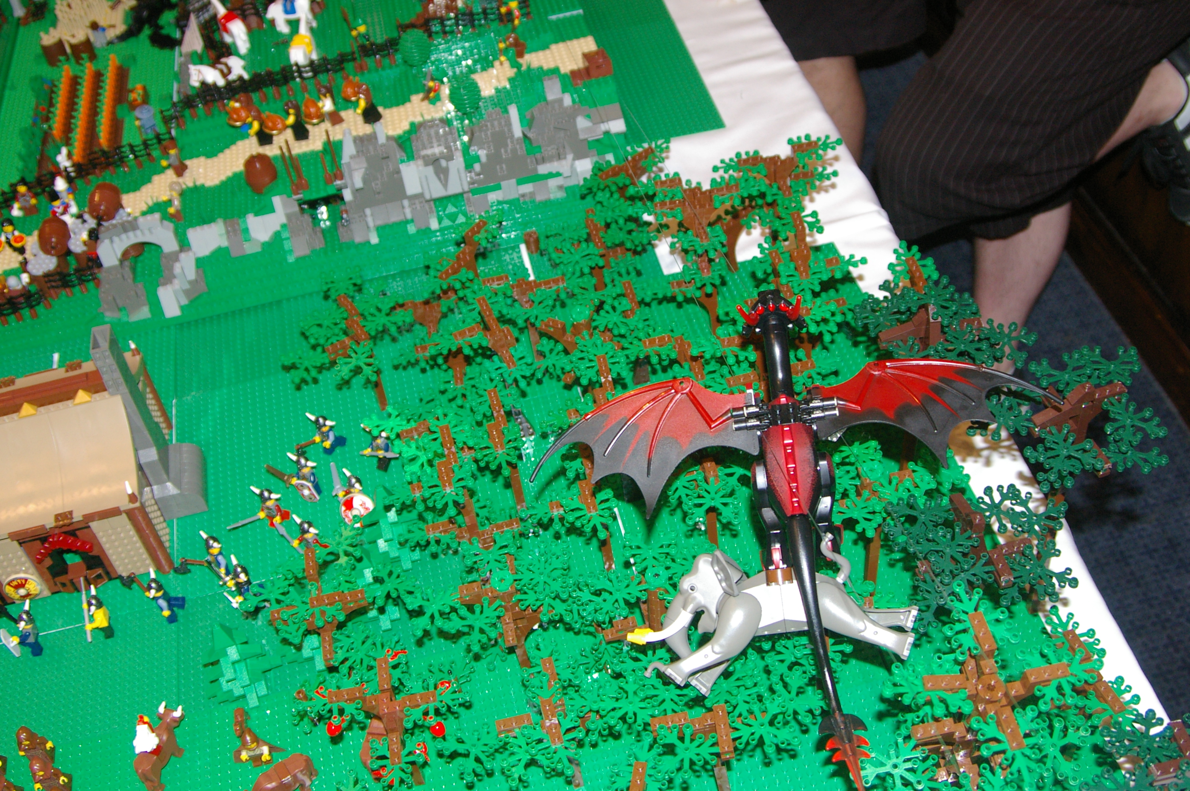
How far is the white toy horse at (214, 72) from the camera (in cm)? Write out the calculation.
Opposite edges: (189, 79), (244, 67)
Physical size ≈ 7.1 cm
Apparent size = √((244 − 189)² + (79 − 67)²) = 56 px
Focal length ≈ 1390 px
Depth = focal length × physical size / apparent size = 1390 × 7.1 / 56 = 176.2 cm
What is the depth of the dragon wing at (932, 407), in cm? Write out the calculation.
Opposite edges: (811, 390), (1054, 399)
Physical size ≈ 15.0 cm
Apparent size = √((1054 − 811)² + (399 − 390)²) = 243 px
Depth = focal length × physical size / apparent size = 1390 × 15.0 / 243 = 85.8 cm
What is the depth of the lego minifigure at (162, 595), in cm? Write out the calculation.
Opposite edges: (148, 572), (185, 606)
Physical size ≈ 4.2 cm
Apparent size = √((185 − 148)² + (606 − 572)²) = 50 px
Depth = focal length × physical size / apparent size = 1390 × 4.2 / 50 = 116.8 cm
